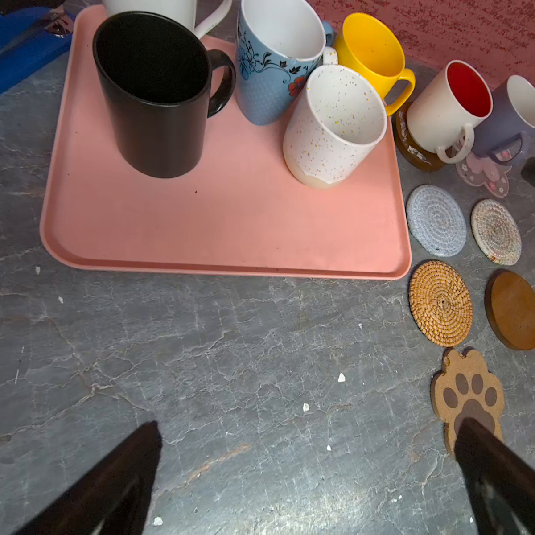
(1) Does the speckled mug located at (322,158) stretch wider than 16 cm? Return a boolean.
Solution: False
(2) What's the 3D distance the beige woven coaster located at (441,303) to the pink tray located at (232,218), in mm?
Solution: Around 284 mm
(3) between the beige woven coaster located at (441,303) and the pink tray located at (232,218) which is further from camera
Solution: The beige woven coaster
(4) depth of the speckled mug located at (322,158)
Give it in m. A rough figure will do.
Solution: Around 0.31 m
